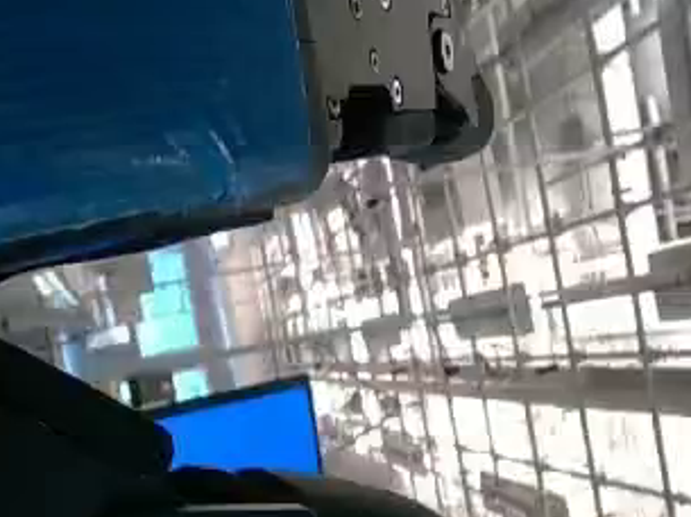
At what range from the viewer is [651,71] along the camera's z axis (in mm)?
3193

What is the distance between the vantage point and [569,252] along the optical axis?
3.775 m

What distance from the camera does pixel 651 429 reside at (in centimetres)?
342.7

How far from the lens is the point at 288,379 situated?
4.506ft

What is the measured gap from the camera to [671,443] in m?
3.363

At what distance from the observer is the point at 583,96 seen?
11.845 ft

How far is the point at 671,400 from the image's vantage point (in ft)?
10.561
